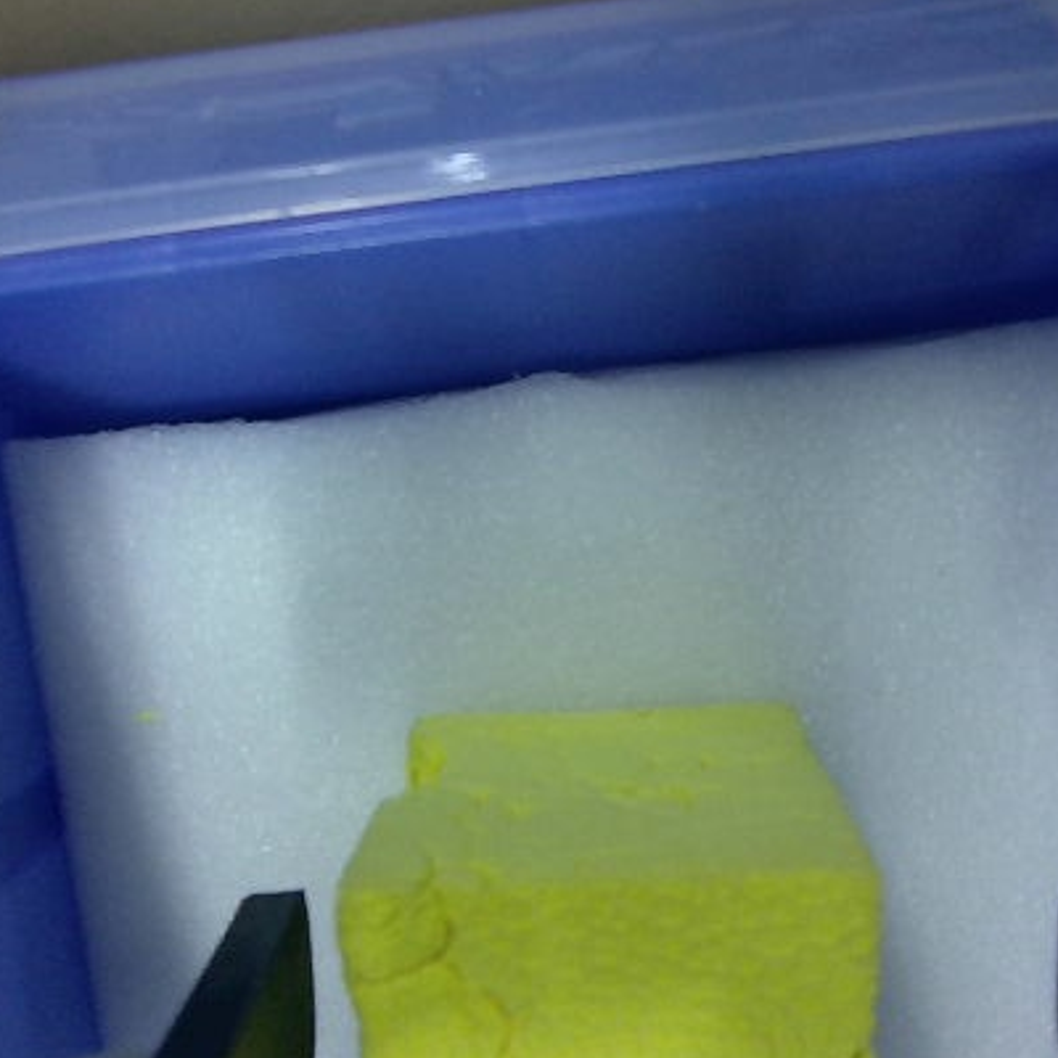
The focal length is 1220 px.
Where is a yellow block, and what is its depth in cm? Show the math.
Location: (612, 911)
Edges: (339, 907), (879, 907)
Apparent span = 879 - 339 = 540 px
Actual span: about 6.2 cm
Distance = focal length * actual span / apparent span = 1220 * 6.2 / 540 = 14.0 cm
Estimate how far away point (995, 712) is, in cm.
19.1
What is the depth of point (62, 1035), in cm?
19.1
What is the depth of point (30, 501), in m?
0.19
